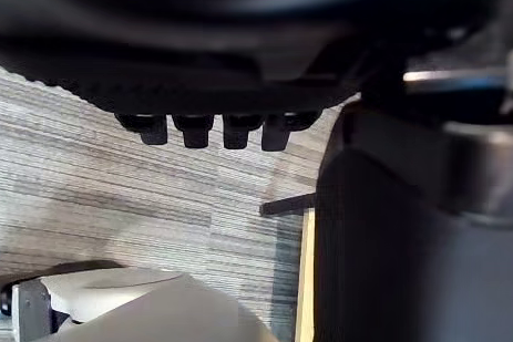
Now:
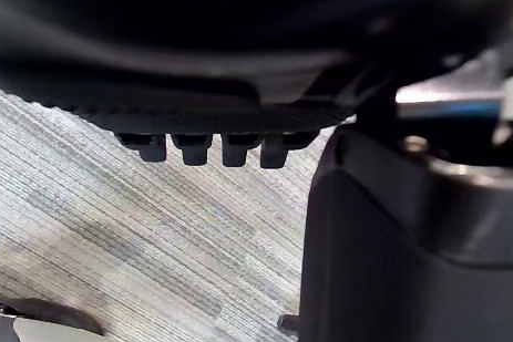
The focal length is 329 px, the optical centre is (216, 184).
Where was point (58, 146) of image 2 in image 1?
[16, 134]
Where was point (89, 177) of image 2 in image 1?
[56, 152]
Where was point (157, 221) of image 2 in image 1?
[133, 168]
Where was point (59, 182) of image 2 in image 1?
[33, 165]
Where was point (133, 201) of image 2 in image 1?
[104, 158]
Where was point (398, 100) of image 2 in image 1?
moved
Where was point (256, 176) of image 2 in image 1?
hidden
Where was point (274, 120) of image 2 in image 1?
on the gripper
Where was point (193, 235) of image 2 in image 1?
[167, 169]
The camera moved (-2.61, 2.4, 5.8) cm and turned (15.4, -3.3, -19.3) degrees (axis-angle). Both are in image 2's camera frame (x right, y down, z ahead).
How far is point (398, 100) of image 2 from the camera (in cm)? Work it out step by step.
Same point in image 1: it moved, so can't triangulate
Depth: about 5.2 cm
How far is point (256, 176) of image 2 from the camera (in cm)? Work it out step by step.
Same point in image 1: hidden, so can't triangulate
Depth: about 52.0 cm
